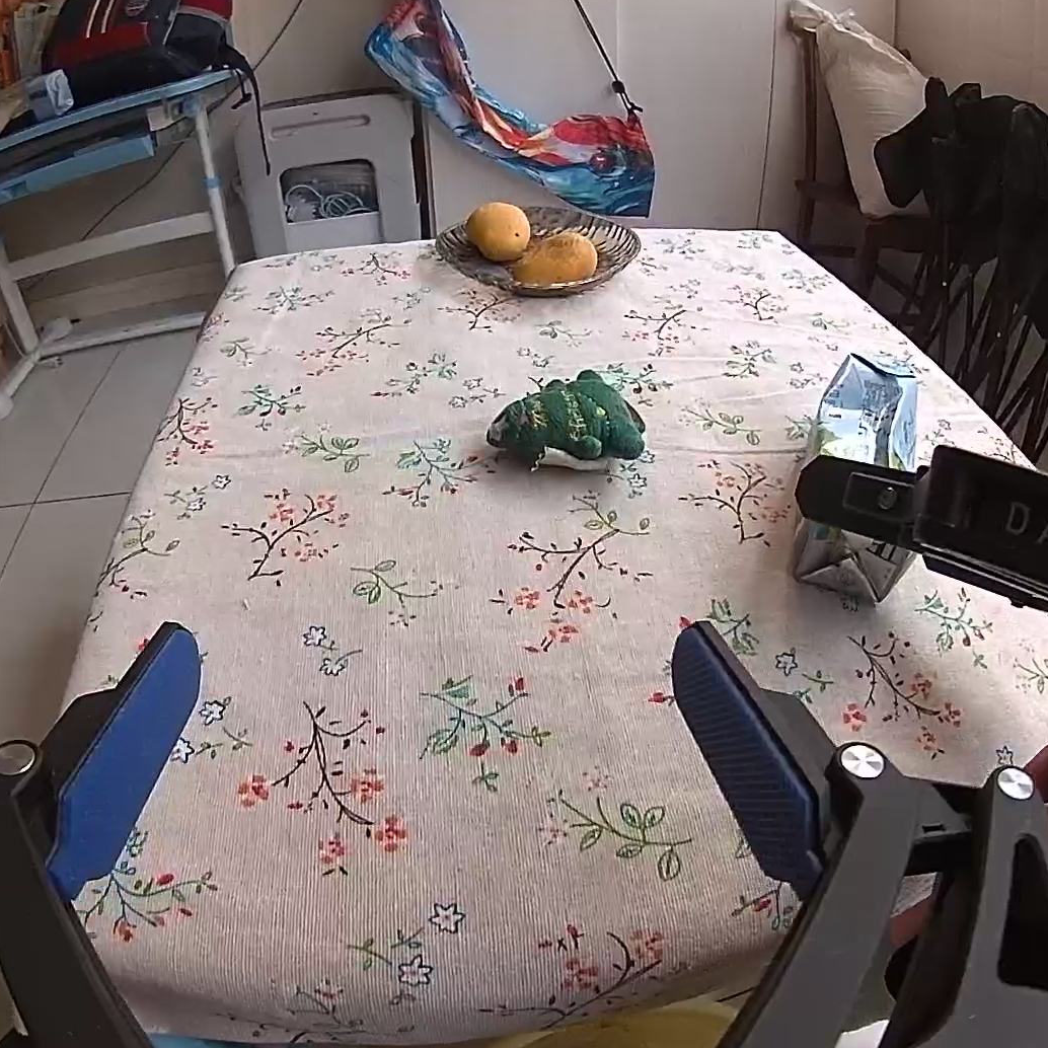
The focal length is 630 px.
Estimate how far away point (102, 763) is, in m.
0.071
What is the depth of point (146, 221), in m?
1.310
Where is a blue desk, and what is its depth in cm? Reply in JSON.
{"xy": [72, 145], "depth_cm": 85.9}
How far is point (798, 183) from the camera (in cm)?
117.4
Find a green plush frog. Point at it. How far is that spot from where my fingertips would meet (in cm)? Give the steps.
Where the fingertips would meet: pixel (431, 620), depth ~ 13.1 cm
Green plush frog: pixel (569, 434), depth ~ 26.5 cm
Forward = object depth - fingertip depth = 26.5 - 13.1 = 13.4 cm
Right of the fingertips ~ 5.9 cm
Down from the fingertips ~ -4.5 cm
Distance = sqrt(forward**2 + right**2 + down**2) = sqrt(13.4**2 + 5.9**2 + (-4.5)**2) = 15.3 cm
